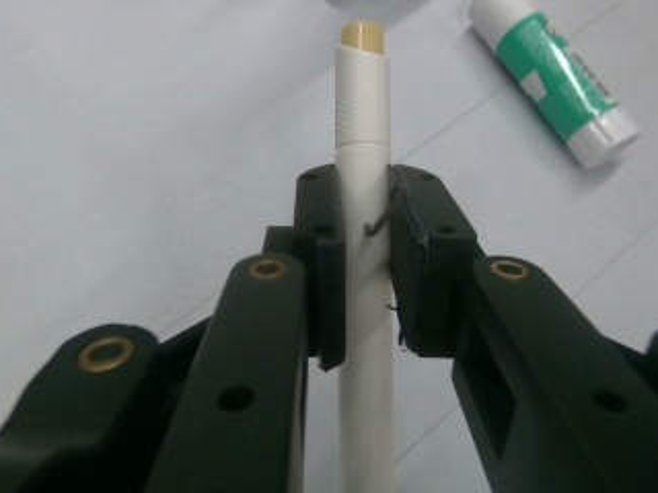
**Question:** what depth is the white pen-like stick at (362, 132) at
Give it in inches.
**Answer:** 3.8

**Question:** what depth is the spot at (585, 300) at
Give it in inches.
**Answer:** 7.1

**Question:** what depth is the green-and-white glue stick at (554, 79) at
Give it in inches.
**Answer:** 7.5

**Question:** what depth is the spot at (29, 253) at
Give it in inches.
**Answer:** 7.3

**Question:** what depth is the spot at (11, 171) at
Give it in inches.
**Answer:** 7.8

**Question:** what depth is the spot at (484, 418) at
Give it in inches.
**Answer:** 2.9

